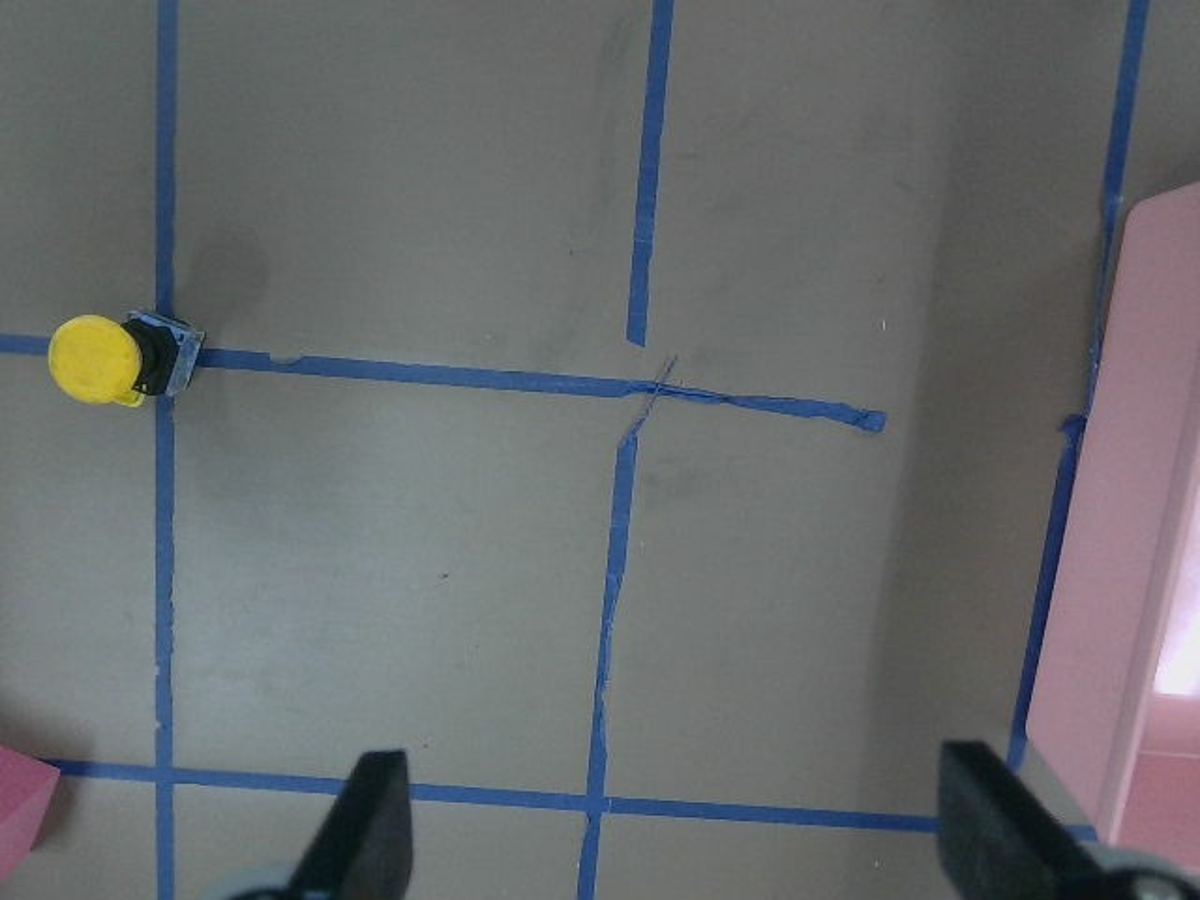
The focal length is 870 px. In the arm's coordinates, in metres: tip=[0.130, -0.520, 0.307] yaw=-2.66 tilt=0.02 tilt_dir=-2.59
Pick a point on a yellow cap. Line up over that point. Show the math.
Yellow cap: at (94, 351)
Spot straight below the gripper: (619, 502)
Gap right in the picture ≈ -0.226 m
Gap up in the picture ≈ 0.083 m
Picture right, in the arm's axes = (cos(yaw), sin(yaw)) = (cos(-2.66), sin(-2.66)) = (-0.886, -0.463)
Picture up, in the arm's axes = (-sin(yaw), cos(yaw)) = (0.463, -0.886)
Move = gap right * picture right + gap up * picture up = -0.226 * (-0.886, -0.463) + 0.083 * (0.463, -0.886) = (0.239, 0.031) m
New position = tip + move = (0.130, -0.520) + (0.239, 0.031) = (0.369, -0.489) m
Distance to move = sqrt(0.239^2 + 0.031^2) = 0.241 m
Already lined up (within 0.02 m)? 0.241 >= 0.02, so no
